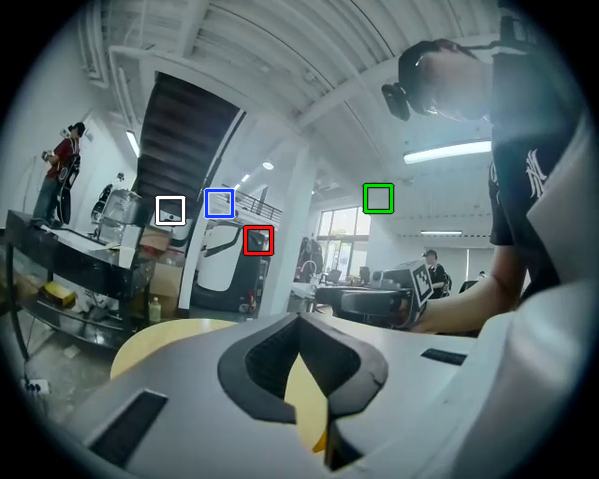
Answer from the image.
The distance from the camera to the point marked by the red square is 1.73 m.
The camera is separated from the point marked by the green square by 2.98 m.
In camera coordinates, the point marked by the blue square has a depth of 5.81 m.
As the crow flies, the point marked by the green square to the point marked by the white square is 3.86 m.
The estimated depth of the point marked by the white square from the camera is 1.41 m.
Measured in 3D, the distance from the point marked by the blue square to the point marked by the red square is 5.36 m.
